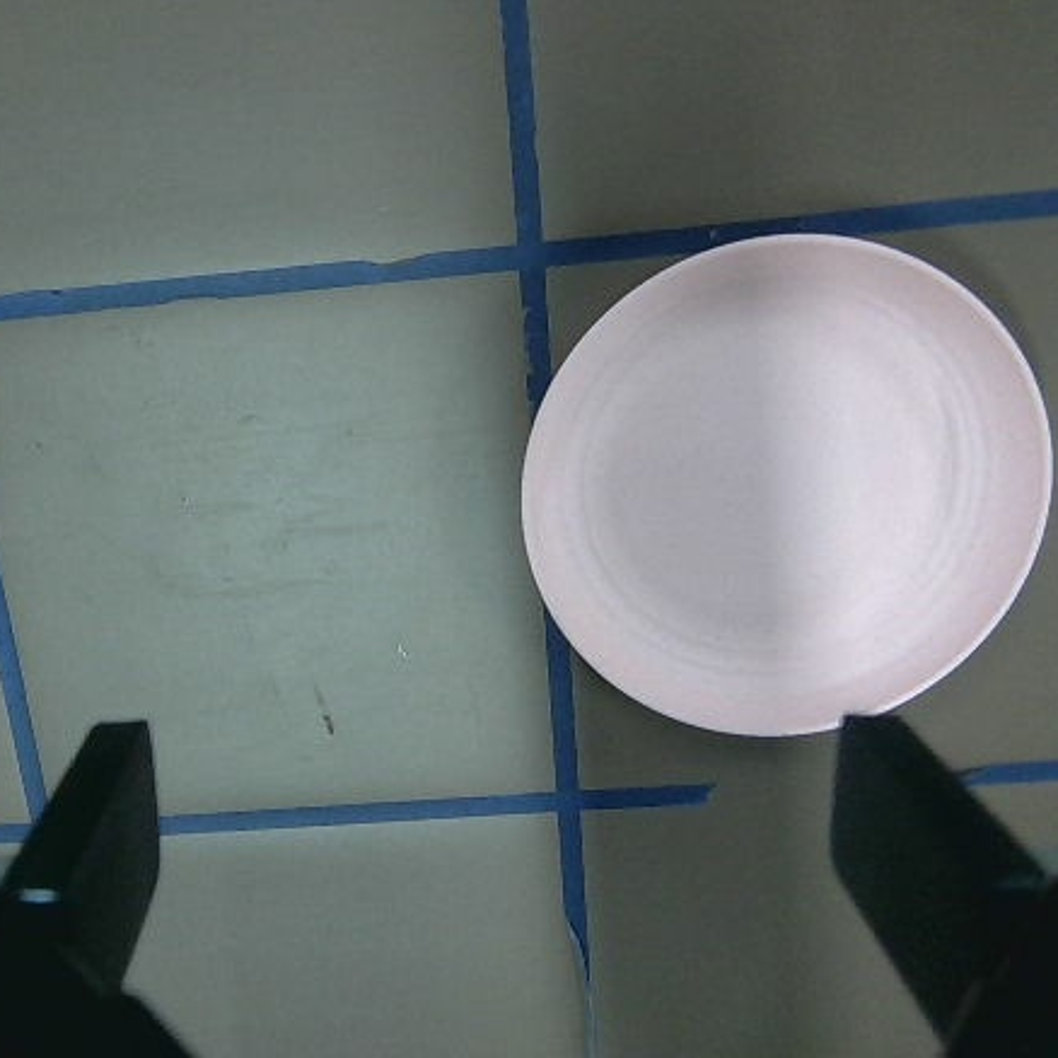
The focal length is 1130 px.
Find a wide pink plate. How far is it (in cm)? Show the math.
Location: (786, 491)
Edges: (522, 485), (1049, 485)
Size in the image = 1049 - 522 = 527 px
Physical size ≈ 19.6 cm
Depth = focal length · physical size / size in the image = 1130 · 19.6 / 527 = 42.0 cm
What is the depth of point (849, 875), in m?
0.141
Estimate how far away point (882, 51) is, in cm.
40.9
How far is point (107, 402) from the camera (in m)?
0.461
